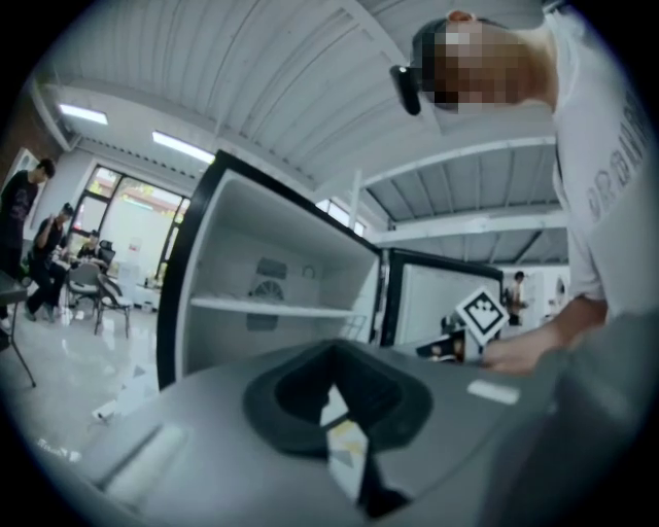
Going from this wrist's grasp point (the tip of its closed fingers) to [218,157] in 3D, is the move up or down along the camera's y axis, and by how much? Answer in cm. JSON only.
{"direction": "up", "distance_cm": 18.0}

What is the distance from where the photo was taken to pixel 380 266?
39.9cm

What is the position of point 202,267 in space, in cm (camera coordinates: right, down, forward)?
(-27.2, 0.8, 27.5)

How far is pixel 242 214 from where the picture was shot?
0.815 ft

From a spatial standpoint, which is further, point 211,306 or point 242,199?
point 242,199

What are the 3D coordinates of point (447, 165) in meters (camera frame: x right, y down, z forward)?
(0.640, -0.542, 0.649)

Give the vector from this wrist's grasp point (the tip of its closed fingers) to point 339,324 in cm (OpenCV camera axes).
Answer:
(1.6, 11.9, 30.8)

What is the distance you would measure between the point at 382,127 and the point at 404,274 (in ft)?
5.986

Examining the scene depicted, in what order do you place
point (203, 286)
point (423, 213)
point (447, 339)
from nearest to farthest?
1. point (447, 339)
2. point (203, 286)
3. point (423, 213)

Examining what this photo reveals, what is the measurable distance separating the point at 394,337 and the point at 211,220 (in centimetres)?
40.7

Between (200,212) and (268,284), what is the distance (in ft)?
0.920

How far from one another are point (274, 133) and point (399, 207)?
1786 millimetres

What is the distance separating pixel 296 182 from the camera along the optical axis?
2.243m

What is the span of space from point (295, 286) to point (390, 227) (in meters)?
1.219

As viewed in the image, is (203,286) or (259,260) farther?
(259,260)

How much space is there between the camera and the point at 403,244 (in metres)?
0.732

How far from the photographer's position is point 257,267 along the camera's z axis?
0.372 m

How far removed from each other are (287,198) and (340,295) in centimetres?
31.5

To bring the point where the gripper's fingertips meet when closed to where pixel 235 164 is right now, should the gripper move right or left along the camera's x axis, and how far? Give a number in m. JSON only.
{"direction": "left", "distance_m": 0.126}

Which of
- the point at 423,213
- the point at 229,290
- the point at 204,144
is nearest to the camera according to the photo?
the point at 229,290

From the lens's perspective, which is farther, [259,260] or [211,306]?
[259,260]

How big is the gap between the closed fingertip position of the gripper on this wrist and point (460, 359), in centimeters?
19.3

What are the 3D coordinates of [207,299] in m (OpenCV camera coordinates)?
(-0.144, 0.042, 0.152)

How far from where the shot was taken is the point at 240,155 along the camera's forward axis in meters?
1.947

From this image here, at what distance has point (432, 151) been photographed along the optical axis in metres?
1.251

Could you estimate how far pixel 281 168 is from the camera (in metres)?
2.018

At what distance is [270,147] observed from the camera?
1.795 meters
